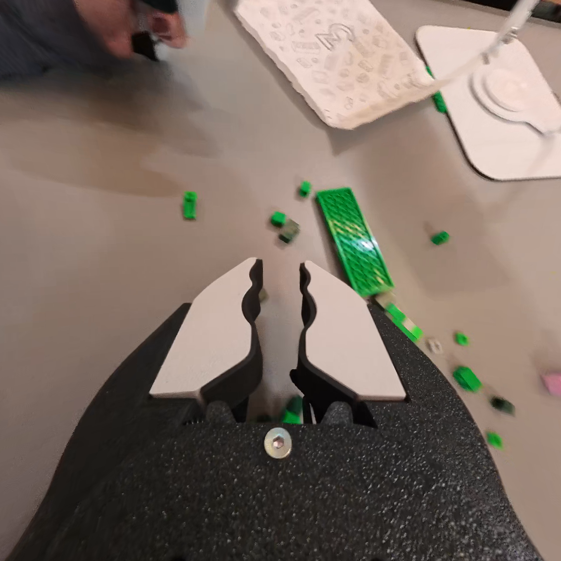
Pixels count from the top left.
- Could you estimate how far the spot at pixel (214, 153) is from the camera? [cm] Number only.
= 20.2
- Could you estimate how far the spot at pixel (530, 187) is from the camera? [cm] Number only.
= 25.2
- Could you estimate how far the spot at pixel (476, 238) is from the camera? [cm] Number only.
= 22.2
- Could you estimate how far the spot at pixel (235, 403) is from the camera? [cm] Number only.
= 7.4
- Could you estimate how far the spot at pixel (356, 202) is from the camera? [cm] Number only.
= 20.2
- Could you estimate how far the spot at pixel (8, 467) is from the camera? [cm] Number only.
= 12.7
